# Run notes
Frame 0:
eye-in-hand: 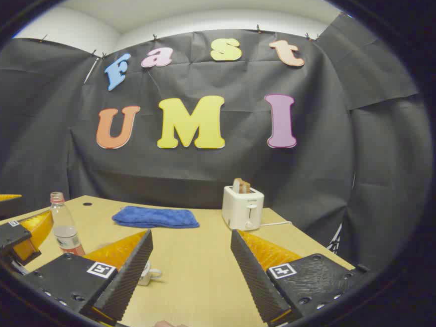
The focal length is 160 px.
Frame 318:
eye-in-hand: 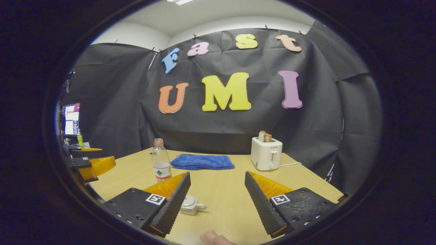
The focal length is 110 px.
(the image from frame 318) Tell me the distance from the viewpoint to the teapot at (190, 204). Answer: 190mm.
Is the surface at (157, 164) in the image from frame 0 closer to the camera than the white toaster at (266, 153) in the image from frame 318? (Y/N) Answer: N.
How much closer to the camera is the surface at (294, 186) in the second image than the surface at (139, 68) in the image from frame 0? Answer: 579mm.
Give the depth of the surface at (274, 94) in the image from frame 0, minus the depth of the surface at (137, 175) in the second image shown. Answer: 334mm.
